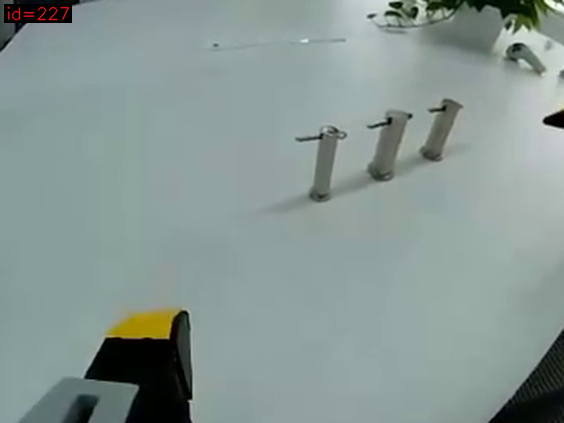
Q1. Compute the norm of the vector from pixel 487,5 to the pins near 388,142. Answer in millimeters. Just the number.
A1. 649

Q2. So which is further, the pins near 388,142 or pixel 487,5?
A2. pixel 487,5

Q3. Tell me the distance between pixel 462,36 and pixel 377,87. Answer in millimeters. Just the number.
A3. 500

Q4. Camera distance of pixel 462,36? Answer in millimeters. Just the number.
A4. 710

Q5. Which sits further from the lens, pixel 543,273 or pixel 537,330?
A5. pixel 543,273

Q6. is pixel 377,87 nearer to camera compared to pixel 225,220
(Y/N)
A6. N

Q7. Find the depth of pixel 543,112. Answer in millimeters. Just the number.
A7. 469

